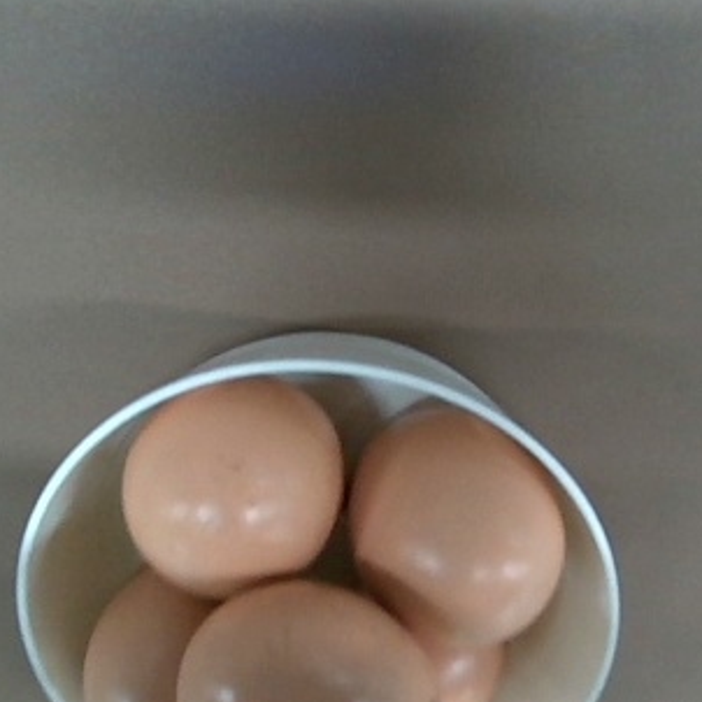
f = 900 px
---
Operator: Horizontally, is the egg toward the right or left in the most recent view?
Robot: left
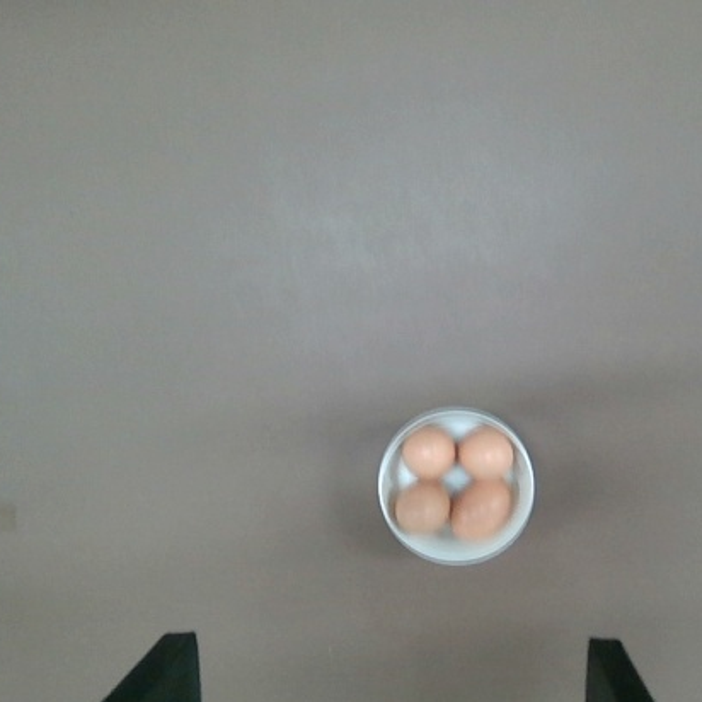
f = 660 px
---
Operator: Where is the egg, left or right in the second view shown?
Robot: right
